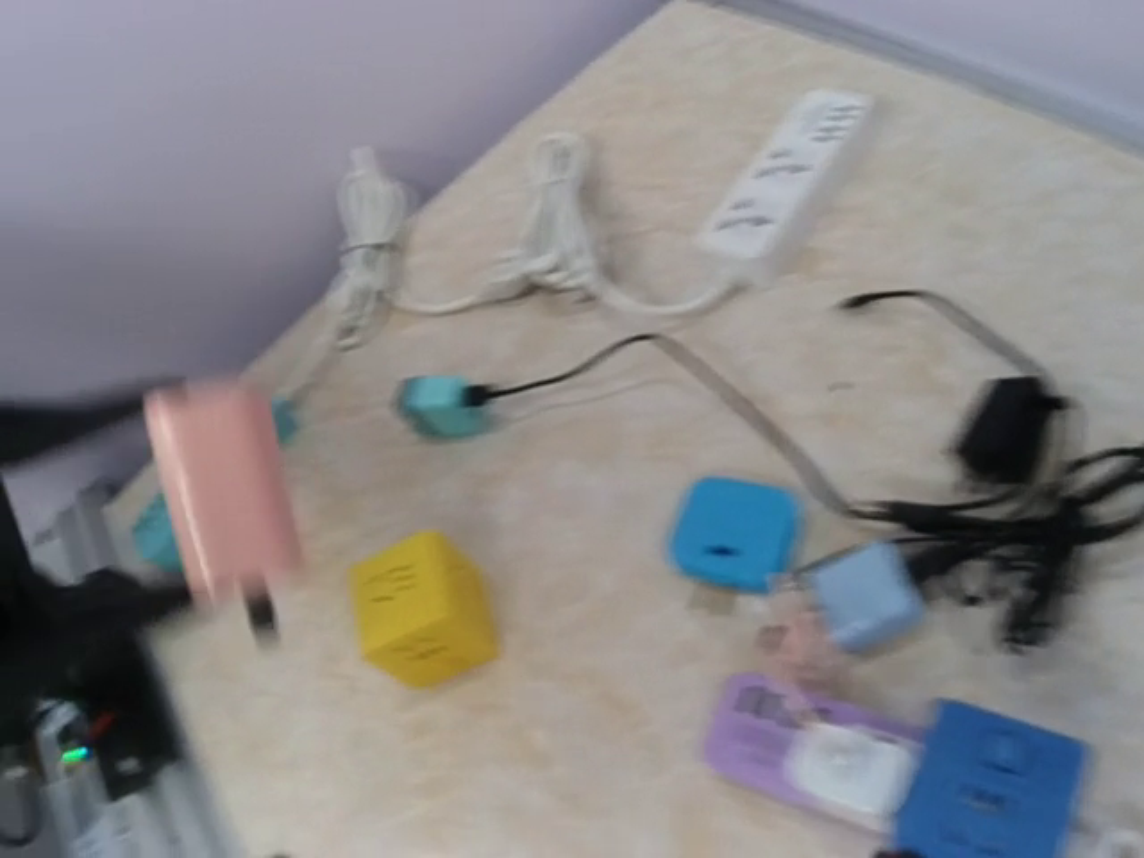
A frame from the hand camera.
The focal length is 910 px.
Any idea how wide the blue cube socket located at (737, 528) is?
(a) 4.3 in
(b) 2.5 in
b
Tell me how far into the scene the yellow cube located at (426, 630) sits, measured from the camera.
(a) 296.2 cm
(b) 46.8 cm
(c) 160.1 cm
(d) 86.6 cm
b
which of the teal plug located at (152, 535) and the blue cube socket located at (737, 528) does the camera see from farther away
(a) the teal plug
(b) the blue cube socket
a
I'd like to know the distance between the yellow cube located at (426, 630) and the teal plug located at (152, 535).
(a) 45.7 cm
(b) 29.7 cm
b
